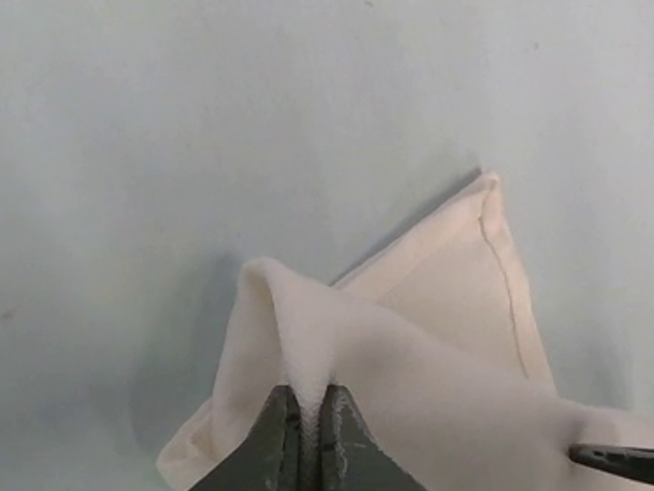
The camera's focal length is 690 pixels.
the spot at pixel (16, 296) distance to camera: 128 millimetres
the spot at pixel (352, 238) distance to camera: 192 millimetres
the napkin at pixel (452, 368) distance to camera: 200 millimetres
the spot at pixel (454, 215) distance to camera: 221 millimetres
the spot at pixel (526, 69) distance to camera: 256 millimetres
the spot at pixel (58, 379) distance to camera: 133 millimetres
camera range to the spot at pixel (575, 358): 281 millimetres
